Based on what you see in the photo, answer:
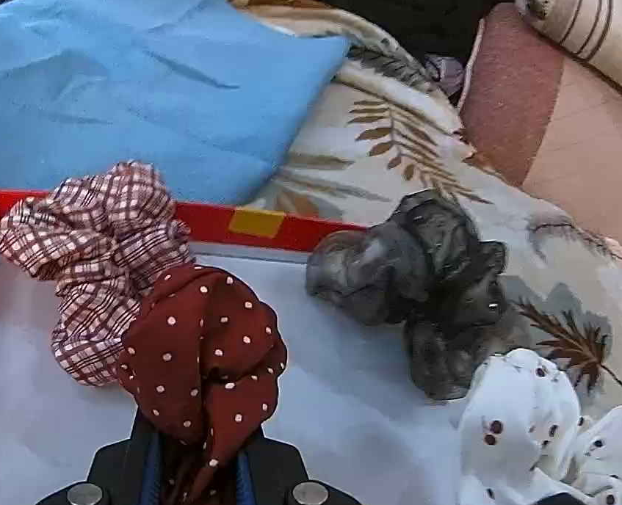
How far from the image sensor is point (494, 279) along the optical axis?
0.554 ft

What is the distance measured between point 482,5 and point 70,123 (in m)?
0.58

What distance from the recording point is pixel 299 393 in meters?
0.18

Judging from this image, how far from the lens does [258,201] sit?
11.08 inches

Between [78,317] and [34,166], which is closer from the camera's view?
[78,317]

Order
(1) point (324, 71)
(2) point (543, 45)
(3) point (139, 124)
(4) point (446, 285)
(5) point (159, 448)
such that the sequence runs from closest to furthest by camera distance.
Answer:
(5) point (159, 448) < (4) point (446, 285) < (3) point (139, 124) < (1) point (324, 71) < (2) point (543, 45)

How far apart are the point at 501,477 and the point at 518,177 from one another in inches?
19.58

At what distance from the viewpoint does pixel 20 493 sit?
0.347 feet

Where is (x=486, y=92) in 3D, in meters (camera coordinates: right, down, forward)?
(0.234, -0.203, 0.525)

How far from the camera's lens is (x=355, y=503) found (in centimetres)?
7.5

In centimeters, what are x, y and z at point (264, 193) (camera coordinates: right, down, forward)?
(-2.9, -3.8, 29.0)

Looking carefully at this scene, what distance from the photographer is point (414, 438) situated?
0.19 m

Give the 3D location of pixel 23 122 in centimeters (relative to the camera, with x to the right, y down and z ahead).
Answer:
(-16.5, -8.3, 22.1)

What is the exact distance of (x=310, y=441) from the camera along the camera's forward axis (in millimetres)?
164

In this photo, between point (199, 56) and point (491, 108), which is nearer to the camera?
point (199, 56)

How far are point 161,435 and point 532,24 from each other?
602 mm

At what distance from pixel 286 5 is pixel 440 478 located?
0.54 meters

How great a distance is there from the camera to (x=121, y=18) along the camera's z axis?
38.9cm

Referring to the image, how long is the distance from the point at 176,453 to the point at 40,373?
7.8 cm

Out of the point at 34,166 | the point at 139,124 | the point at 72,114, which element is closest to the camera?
the point at 34,166

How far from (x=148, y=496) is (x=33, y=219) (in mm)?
106

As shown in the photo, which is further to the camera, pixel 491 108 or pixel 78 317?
pixel 491 108

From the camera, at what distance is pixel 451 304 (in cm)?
16.9
